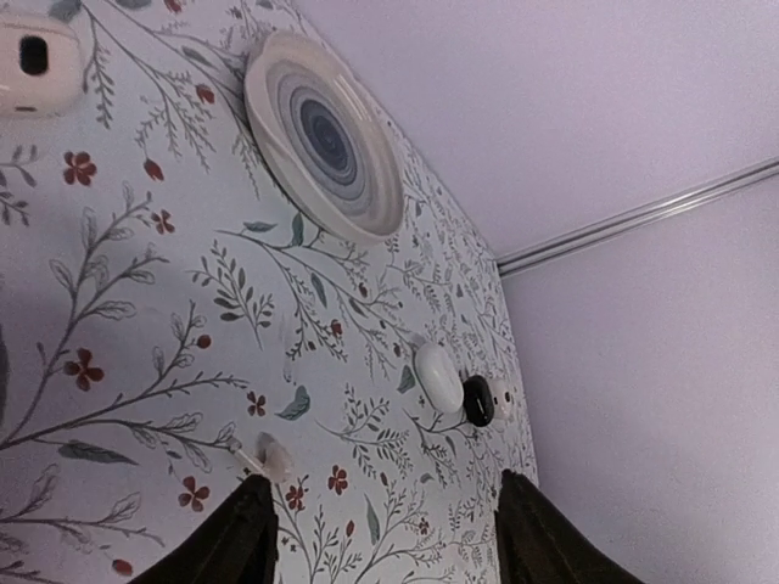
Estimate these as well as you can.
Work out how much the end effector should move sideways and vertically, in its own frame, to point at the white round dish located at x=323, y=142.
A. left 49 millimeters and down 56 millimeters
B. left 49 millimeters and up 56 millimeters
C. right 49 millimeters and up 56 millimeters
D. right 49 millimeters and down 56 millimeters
B.
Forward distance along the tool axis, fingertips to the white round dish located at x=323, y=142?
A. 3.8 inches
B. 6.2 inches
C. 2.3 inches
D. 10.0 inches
D.
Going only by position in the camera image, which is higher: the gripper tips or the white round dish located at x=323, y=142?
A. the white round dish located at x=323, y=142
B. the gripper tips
A.
